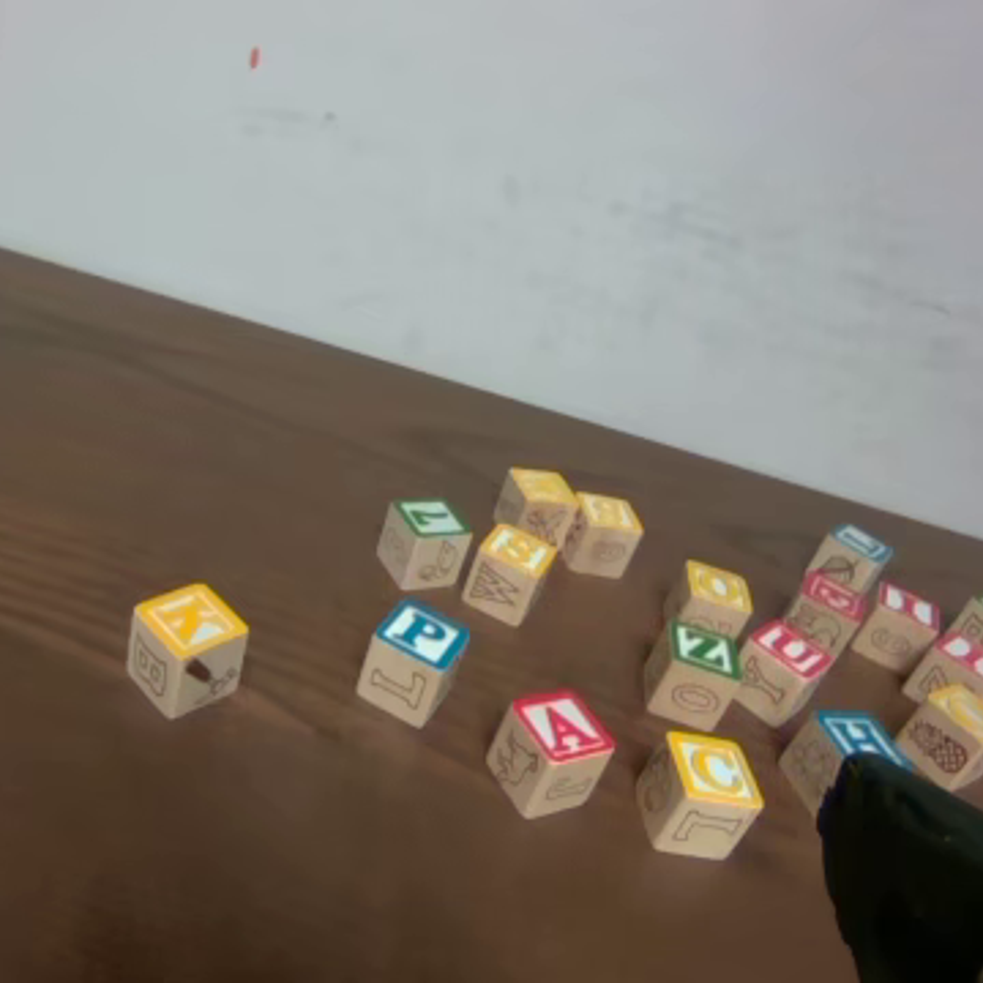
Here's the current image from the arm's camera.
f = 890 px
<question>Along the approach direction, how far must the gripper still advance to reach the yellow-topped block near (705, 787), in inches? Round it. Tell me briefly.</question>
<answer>About 6 inches.</answer>
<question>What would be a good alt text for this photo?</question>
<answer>Wooden alphabet blocks with colorful tops scattered on a dark brown wooden surface beside a pale wall.</answer>
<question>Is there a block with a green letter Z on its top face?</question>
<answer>Yes, there is.</answer>
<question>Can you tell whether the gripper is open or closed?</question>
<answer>No, only one dark part shows at the edge.</answer>
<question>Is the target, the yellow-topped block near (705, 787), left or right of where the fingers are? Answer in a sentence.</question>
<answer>That's right.</answer>
